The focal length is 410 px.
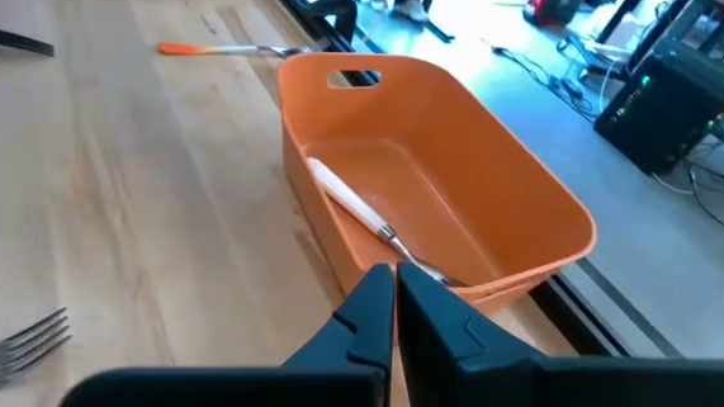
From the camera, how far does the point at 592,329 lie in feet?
0.892

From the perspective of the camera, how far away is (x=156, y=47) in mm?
395

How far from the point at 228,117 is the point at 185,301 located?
0.178 m

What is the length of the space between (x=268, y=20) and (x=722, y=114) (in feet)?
8.450

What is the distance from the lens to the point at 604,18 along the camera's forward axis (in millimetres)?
3557

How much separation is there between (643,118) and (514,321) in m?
2.715

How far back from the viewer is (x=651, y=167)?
2.445 metres

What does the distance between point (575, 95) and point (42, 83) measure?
316.8 cm

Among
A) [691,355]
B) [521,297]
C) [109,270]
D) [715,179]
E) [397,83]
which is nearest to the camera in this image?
[109,270]

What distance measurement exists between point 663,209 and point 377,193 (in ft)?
7.971

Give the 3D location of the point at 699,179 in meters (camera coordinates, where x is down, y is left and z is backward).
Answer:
(-0.147, -2.063, -2.536)

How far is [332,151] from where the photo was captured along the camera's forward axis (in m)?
0.345

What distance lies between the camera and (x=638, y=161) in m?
2.498

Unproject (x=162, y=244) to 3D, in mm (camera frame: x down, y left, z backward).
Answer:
(25, 122, -248)

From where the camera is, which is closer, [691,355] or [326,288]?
[326,288]

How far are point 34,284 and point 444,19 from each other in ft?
11.562

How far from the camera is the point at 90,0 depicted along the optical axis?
0.424m

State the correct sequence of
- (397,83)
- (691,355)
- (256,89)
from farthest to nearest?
(691,355) → (256,89) → (397,83)

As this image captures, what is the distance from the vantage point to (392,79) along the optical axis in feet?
1.098

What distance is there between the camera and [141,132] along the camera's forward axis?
1.013ft

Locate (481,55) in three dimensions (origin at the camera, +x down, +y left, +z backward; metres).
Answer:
(-1.083, -0.869, -3.031)

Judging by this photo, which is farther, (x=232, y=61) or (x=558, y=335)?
(x=232, y=61)

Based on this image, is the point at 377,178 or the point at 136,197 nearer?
the point at 136,197
